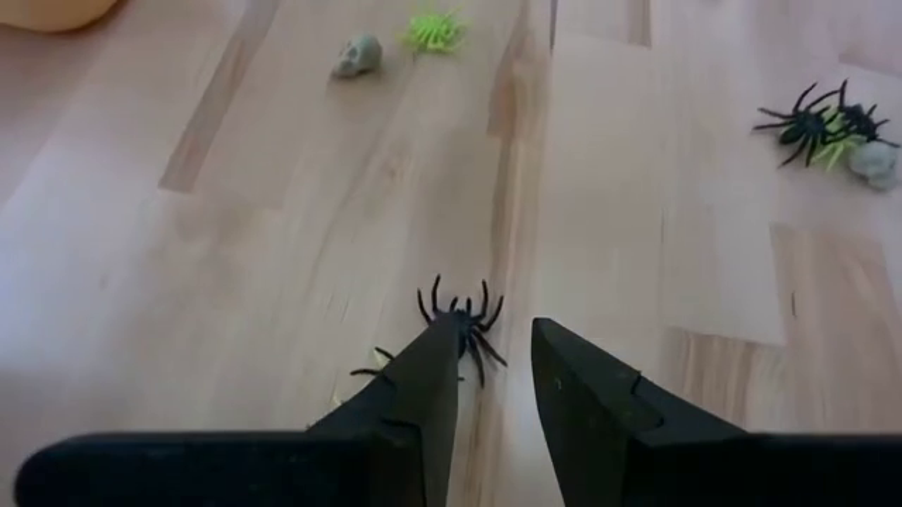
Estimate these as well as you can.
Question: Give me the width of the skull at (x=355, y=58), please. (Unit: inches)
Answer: 0.5 inches

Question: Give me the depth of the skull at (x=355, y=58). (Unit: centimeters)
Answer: 17.8 centimeters

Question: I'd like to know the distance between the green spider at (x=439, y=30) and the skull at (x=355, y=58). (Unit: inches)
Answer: 1.6 inches

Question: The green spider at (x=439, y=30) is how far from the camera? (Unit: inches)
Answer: 7.6 inches

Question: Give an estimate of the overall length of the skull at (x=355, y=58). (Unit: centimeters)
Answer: 2.1 centimeters

